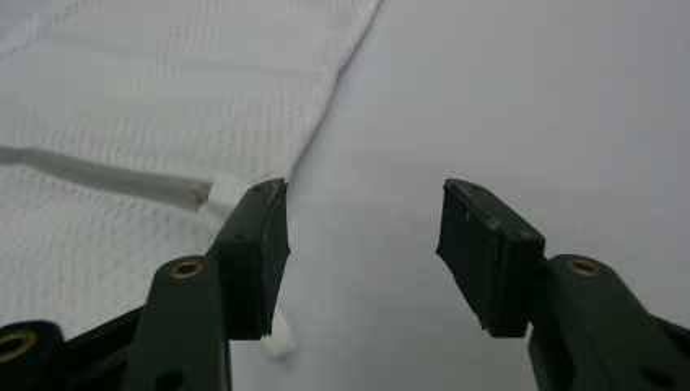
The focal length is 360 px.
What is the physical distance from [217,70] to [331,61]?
7.9cm

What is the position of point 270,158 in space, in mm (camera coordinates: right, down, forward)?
(-39, -19, 189)

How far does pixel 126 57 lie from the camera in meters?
0.27

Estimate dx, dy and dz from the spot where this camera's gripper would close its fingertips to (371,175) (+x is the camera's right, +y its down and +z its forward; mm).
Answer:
(5, -16, 64)

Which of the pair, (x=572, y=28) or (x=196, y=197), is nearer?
(x=196, y=197)

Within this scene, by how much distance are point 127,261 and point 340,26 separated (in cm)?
20.3

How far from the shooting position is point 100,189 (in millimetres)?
193

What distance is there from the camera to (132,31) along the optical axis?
0.953 feet

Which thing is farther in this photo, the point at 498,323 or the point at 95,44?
the point at 95,44

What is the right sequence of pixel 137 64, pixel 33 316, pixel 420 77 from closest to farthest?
pixel 33 316 < pixel 420 77 < pixel 137 64

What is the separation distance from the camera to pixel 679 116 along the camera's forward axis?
173 mm

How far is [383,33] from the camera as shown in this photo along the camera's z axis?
245 millimetres

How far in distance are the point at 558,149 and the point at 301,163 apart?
0.418 ft

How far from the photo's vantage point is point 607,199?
0.496 feet

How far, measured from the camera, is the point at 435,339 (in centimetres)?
12.9

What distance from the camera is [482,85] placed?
0.20 m

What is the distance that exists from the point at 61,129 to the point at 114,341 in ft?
0.73

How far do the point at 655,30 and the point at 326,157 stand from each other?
0.21m

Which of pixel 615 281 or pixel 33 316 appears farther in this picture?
pixel 33 316

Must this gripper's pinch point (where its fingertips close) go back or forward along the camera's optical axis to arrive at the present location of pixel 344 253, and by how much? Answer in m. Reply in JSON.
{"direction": "forward", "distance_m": 0.042}

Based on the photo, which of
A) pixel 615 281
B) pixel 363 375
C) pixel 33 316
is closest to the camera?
pixel 615 281

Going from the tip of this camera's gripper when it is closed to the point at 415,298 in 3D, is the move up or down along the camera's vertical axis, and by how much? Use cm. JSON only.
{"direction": "down", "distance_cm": 3.4}

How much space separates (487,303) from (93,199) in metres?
0.20

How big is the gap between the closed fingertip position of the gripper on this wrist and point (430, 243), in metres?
0.05

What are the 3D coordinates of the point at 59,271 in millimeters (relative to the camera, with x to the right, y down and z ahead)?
(-135, 36, 166)

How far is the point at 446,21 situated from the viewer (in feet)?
0.80

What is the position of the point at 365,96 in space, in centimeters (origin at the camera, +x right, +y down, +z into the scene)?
(1.2, -5.8, 21.1)
